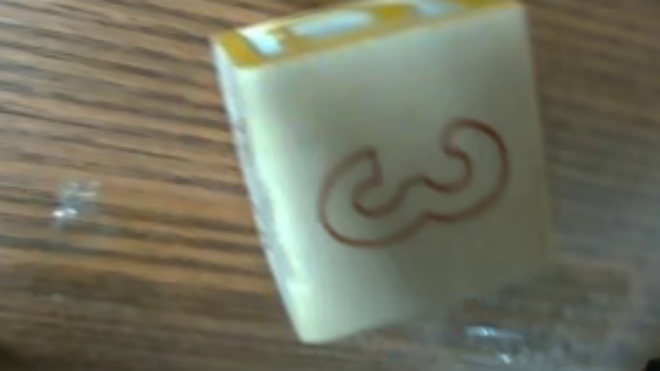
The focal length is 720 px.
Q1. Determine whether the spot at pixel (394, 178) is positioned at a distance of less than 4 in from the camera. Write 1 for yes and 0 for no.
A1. 1

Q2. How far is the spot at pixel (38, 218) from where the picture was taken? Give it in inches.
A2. The depth of the spot at pixel (38, 218) is 3.8 in.

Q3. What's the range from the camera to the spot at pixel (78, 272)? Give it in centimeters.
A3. The range from the camera to the spot at pixel (78, 272) is 10.0 cm.

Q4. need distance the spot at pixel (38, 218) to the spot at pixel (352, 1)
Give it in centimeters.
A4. The estimated distance from the spot at pixel (352, 1) to the spot at pixel (38, 218) is 5.1 cm.

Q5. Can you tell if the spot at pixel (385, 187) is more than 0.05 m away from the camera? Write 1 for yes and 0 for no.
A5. 1

